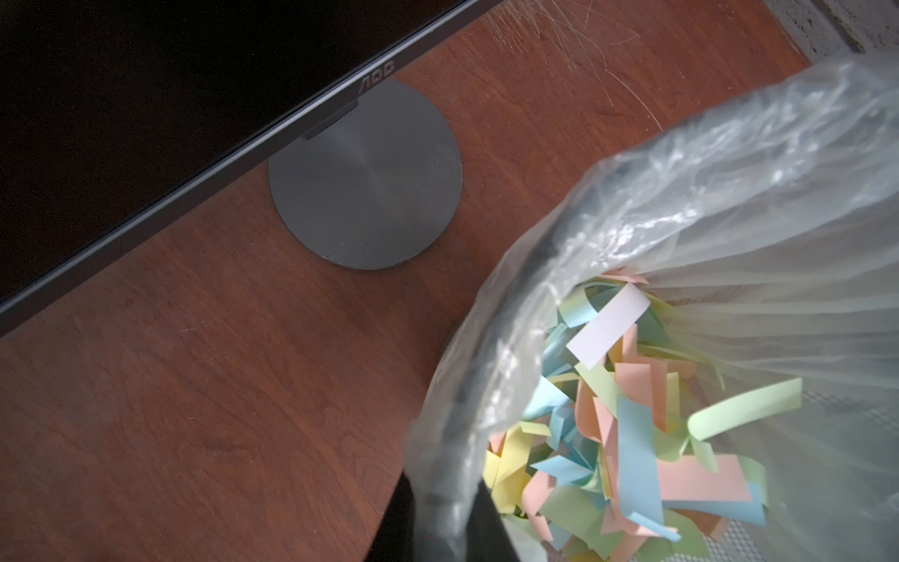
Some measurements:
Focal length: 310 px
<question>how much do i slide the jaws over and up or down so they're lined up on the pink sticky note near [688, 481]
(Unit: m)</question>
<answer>right 0.123, down 0.066</answer>
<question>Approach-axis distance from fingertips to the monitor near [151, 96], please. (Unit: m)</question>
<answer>0.072</answer>
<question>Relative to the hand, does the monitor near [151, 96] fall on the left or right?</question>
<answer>left</answer>
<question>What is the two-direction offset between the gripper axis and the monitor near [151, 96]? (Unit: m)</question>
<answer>left 0.110, up 0.094</answer>
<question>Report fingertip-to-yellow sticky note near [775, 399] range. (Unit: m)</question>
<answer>0.179</answer>
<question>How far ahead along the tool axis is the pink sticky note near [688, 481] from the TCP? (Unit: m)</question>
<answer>0.037</answer>
